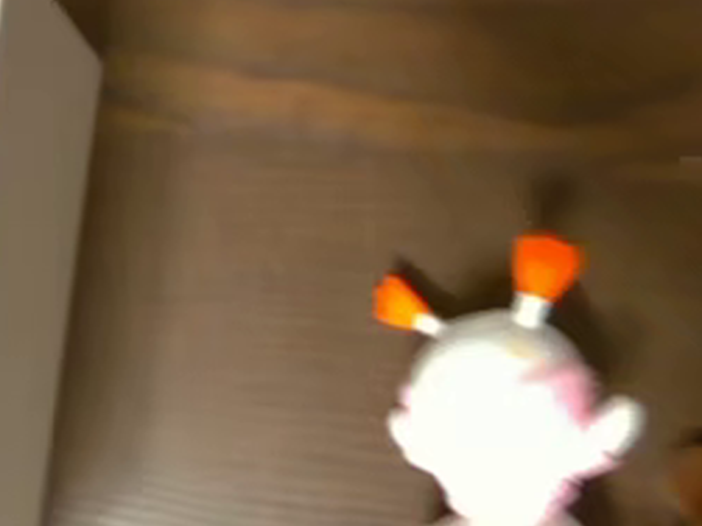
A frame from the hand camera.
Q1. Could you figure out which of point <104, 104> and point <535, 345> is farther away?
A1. Point <104, 104>.

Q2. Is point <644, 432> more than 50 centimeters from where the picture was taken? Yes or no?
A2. No.

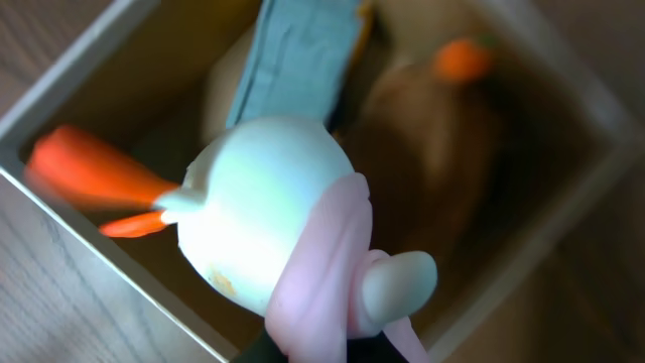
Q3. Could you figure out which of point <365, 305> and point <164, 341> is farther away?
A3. Point <164, 341>.

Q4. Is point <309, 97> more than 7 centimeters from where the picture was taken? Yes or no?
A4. Yes.

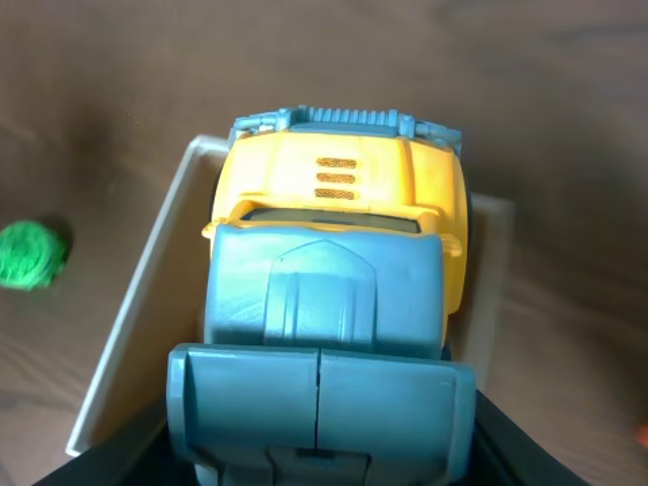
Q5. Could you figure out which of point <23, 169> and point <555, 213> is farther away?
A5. Point <23, 169>.

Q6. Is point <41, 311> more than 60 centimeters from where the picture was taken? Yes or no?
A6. No.

